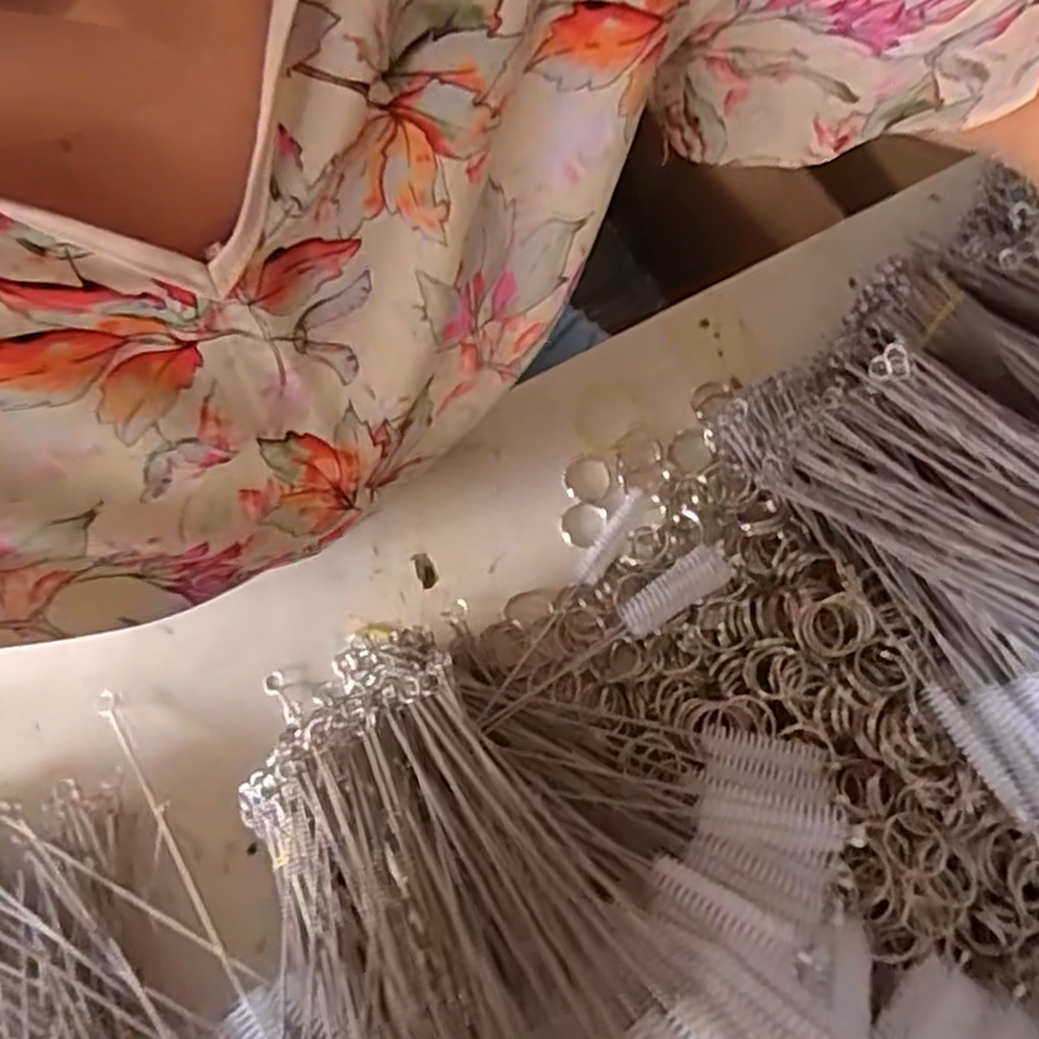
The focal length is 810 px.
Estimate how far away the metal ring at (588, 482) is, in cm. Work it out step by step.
Edge pixels: (589, 455), (589, 503)
Real size: about 2.5 cm
Size in pixels = 503 - 455 = 48 px
Depth = focal length * real size / size in pixels = 810 * 2.5 / 48 = 42.2 cm
